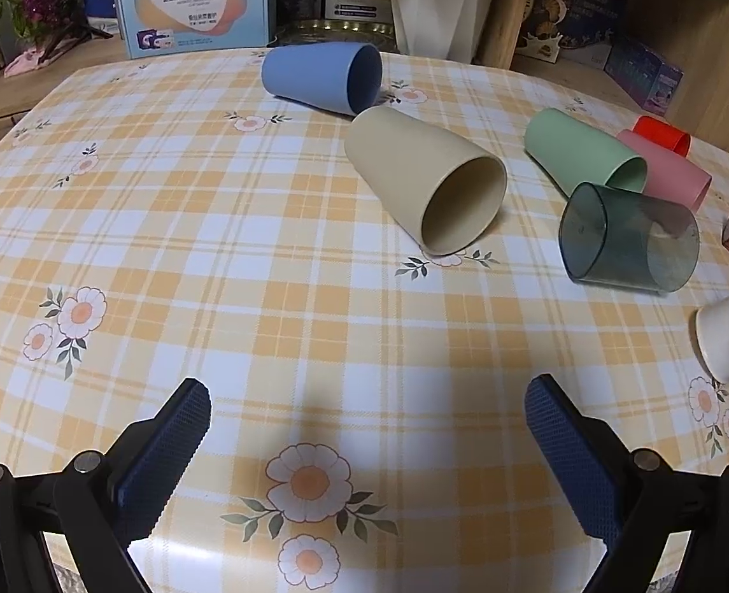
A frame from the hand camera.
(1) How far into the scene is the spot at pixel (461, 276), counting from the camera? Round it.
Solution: 0.24 meters
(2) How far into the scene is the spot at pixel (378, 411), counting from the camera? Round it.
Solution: 0.19 meters
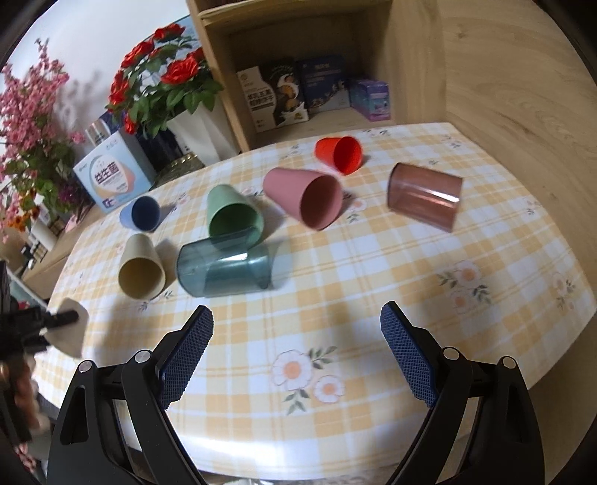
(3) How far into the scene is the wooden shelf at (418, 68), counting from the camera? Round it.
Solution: 0.36 meters
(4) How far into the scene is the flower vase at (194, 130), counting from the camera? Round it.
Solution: 0.46 meters
